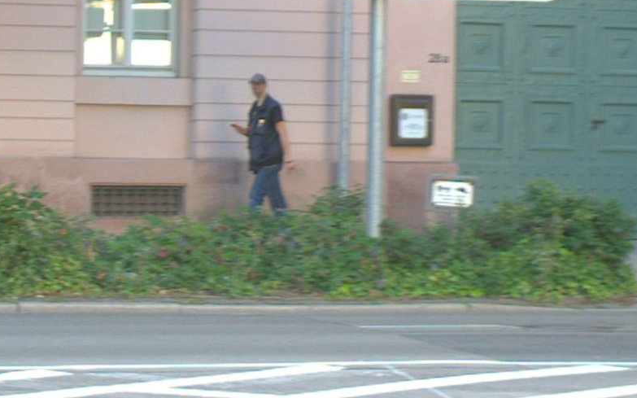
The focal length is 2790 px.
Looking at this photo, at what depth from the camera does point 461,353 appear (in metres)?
17.3

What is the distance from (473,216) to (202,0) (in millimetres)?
3897

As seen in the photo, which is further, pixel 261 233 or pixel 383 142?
pixel 383 142

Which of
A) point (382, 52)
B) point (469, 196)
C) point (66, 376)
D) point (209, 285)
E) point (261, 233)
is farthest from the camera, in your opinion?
point (382, 52)

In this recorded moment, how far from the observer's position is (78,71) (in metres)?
29.6

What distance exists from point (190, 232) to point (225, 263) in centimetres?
115

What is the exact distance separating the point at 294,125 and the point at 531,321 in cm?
825

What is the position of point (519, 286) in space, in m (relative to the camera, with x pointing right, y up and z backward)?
(1.78, -0.77, -24.85)

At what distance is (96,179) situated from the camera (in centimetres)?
2954

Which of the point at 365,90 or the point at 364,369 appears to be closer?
the point at 364,369

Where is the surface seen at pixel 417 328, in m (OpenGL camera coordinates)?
(0.71, -0.92, -19.97)

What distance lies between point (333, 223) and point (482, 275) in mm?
1880

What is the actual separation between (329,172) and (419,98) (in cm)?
149

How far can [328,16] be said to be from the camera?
3035 centimetres

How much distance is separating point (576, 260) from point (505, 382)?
9.34 m

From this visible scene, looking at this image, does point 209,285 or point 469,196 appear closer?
point 209,285

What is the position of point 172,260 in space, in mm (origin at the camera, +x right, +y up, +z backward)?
(-1284, -533, -24622)

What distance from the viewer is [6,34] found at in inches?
1154

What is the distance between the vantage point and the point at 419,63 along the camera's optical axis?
3112 centimetres

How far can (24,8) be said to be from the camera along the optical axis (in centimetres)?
2934

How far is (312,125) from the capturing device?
2924 centimetres

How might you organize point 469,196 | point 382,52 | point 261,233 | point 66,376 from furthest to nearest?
point 382,52 > point 469,196 > point 261,233 > point 66,376

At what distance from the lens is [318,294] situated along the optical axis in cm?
2421
